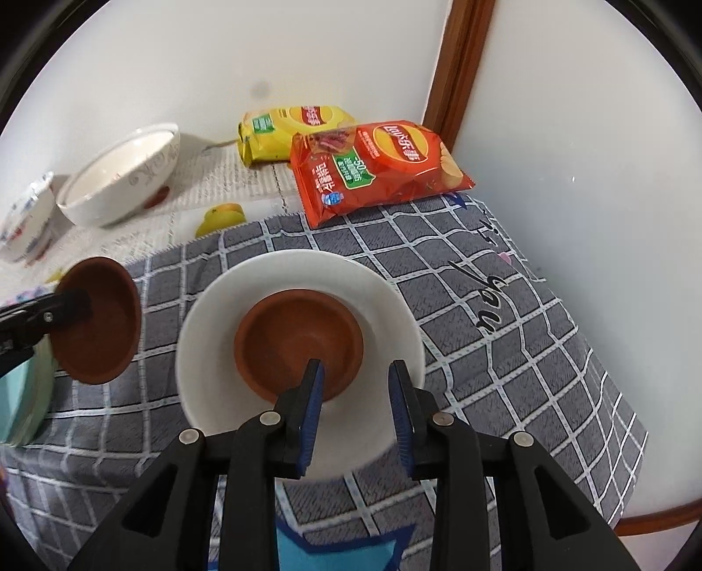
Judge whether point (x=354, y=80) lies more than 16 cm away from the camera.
Yes
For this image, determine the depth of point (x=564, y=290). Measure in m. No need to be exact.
I'd estimate 0.28 m.
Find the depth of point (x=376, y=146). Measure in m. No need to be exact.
Looks like 0.21 m.
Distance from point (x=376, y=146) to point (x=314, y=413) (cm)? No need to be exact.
Roughly 22 cm in a straight line.
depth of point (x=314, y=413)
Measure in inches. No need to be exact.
It's roughly 3 in from the lens.
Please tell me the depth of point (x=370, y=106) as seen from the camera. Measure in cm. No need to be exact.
35 cm.
